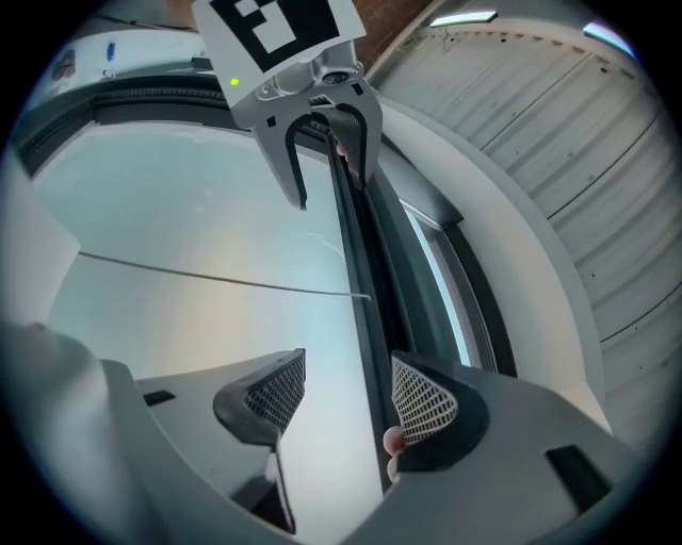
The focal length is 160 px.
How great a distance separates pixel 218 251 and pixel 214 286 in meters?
0.043

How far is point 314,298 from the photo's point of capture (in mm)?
197

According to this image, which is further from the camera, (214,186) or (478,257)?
(478,257)

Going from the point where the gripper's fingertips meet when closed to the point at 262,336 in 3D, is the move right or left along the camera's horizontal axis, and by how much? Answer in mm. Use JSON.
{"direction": "left", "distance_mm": 74}

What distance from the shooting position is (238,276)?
0.158m

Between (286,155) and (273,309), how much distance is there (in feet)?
0.492

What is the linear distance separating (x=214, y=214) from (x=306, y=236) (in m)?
0.131

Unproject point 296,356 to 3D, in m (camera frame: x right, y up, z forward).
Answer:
(-0.031, -0.055, 0.097)

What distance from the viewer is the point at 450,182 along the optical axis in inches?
29.79

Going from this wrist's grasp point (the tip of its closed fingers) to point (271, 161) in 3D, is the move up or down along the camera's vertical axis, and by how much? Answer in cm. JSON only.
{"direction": "up", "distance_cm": 14.9}

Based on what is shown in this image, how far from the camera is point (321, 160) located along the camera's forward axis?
373mm

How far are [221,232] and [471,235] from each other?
93.0cm

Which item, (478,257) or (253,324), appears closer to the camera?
(253,324)

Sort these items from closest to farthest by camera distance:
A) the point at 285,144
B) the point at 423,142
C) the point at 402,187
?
the point at 285,144 → the point at 402,187 → the point at 423,142

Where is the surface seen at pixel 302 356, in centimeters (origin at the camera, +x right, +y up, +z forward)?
(-2.8, -5.7, 10.1)

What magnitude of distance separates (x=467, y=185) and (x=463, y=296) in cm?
59.2

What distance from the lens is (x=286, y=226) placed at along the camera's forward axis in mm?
224

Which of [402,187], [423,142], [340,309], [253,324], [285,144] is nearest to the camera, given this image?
[285,144]

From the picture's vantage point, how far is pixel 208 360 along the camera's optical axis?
0.108 metres

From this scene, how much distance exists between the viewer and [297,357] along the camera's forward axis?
0.317 feet

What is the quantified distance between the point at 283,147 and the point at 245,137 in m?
0.313

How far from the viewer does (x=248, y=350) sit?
0.434ft

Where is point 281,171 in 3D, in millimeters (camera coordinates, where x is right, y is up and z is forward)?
(-55, 91, 126)

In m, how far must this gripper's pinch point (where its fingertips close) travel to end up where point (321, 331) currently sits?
0.079

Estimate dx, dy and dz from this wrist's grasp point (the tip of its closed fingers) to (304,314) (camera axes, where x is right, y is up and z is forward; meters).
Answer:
(-0.039, 0.004, 0.073)

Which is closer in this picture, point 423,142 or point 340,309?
point 340,309

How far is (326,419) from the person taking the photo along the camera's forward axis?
13.4 centimetres
